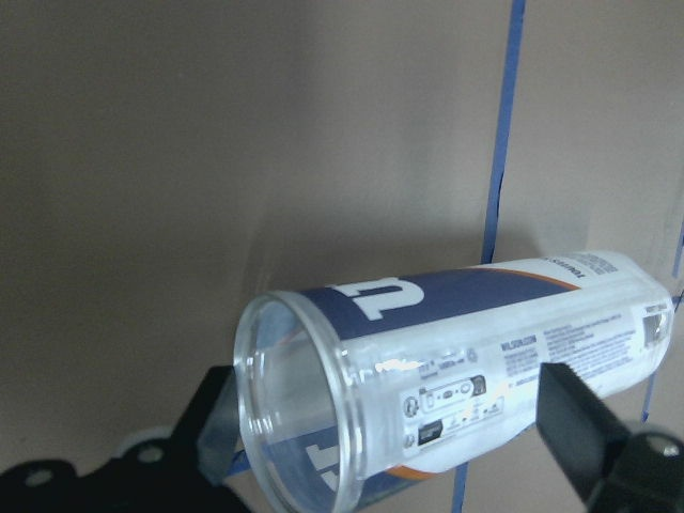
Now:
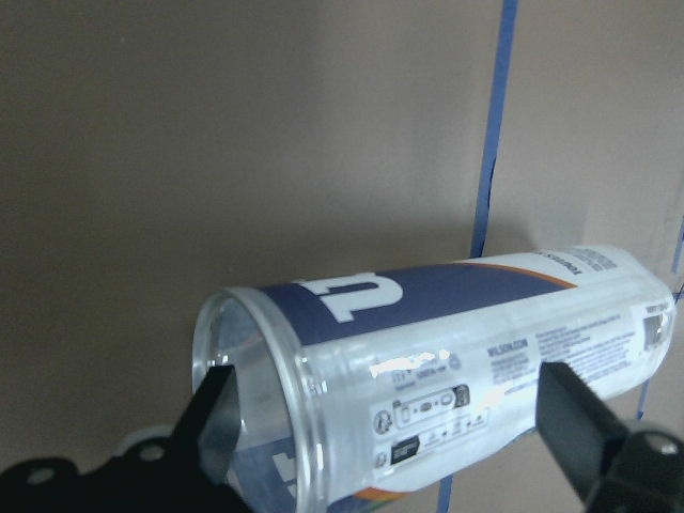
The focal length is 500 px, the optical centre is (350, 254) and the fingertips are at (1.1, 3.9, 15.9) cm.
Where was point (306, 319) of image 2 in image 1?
[342, 317]
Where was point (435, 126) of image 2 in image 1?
[447, 143]
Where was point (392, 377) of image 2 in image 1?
[418, 368]
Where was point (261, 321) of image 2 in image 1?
[304, 319]
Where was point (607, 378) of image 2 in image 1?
[611, 373]
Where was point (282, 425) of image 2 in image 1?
[315, 417]
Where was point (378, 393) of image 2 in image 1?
[407, 382]
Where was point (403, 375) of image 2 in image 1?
[427, 366]
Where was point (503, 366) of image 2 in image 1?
[515, 359]
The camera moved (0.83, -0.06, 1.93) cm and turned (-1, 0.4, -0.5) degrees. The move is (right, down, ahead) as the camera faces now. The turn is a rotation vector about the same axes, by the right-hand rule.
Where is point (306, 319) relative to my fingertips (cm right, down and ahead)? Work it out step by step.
In image 1: (342, 317)
Lens distortion: small
Corrected for the turn = (342, 317) rotated by (1, -0.4, 0.5) degrees = (338, 308)
Parallax in x = 338 − 306 = 32 px
Pixels from centre = 338 − 350 = -12 px
Depth = (focal length × move right − pixels from centre × move ahead) ÷ parallax = (500 × 0.83 − (-12) × 1.93) ÷ 32 = (415 − (-23.16)) ÷ 32 = 438.16 ÷ 32 = 13.7 cm
Right of the camera = (x − centre x) × depth ÷ focal length = (306 − 350) × 13.7 ÷ 500 = -1.2 cm
Down from the camera = (y − centre y) × depth ÷ focal length = (319 − 254) × 13.7 ÷ 500 = 1.8 cm
From the fingertips = (right, down, depth) − fingertips = (-1.2, 1.8, 13.7) − (1.1, 3.9, 15.9) = (-2.3, -2.1, -2.2) cm
Between the fingers? no
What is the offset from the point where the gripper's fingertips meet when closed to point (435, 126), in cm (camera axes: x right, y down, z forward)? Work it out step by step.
In image 1: (447, 143)
Lens distortion: small
Corrected for the turn = (447, 143) rotated by (1, -0.4, 0.5) degrees = (445, 135)
Parallax in x = 445 − 435 = 10 px
Pixels from centre = 445 − 350 = 95 px
Depth = (focal length × move right − pixels from centre × move ahead) ÷ parallax = (500 × 0.83 − 95 × 1.93) ÷ 10 = (415 − 183.35) ÷ 10 = 231.65 ÷ 10 = 23.2 cm
Right of the camera = (x − centre x) × depth ÷ focal length = (435 − 350) × 23.2 ÷ 500 = 3.9 cm
Down from the camera = (y − centre y) × depth ÷ focal length = (126 − 254) × 23.2 ÷ 500 = -5.9 cm
From the fingertips = (right, down, depth) − fingertips = (3.9, -5.9, 23.2) − (1.1, 3.9, 15.9) = (2.8, -9.8, 7.3) cm
Between the fingers? no
